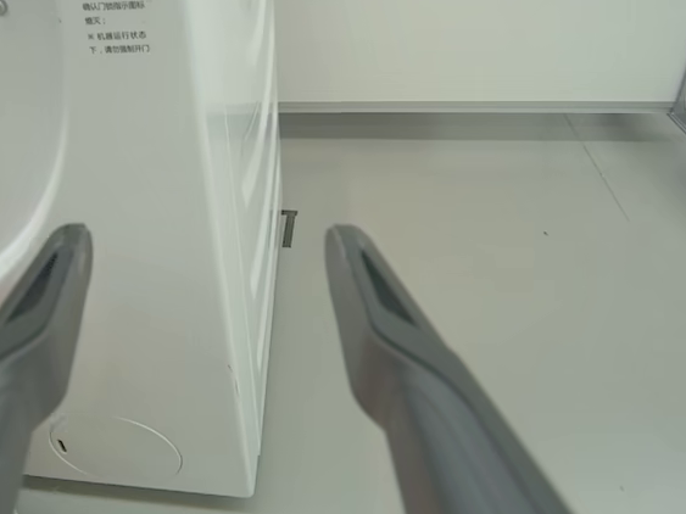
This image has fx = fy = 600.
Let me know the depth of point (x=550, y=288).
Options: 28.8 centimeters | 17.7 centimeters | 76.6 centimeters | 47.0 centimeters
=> 76.6 centimeters
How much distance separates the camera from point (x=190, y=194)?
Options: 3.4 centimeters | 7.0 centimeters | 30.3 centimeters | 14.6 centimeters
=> 30.3 centimeters
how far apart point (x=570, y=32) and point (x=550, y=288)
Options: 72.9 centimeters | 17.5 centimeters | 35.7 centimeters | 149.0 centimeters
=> 35.7 centimeters
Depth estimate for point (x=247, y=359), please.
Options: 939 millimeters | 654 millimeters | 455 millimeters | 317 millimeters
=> 455 millimeters
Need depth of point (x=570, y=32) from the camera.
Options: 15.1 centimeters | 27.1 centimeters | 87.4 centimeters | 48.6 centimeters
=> 87.4 centimeters
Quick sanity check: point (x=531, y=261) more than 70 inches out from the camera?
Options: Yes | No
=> No
